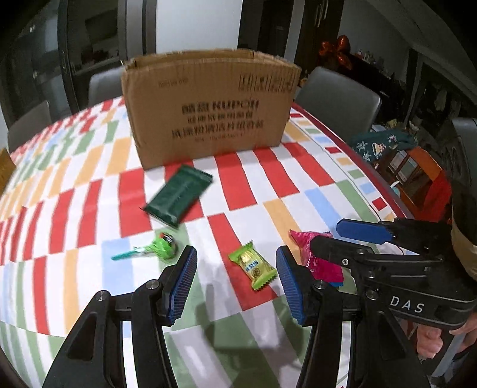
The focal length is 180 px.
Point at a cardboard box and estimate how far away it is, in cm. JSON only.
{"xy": [208, 104], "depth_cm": 20.0}
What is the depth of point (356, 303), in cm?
6.3
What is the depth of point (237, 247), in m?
0.19
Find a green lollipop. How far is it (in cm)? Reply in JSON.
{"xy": [157, 247], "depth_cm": 15.8}
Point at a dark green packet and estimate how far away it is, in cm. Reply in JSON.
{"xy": [179, 194], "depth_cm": 21.2}
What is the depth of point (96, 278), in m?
0.14
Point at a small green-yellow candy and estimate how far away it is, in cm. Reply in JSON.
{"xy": [254, 266], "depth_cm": 16.3}
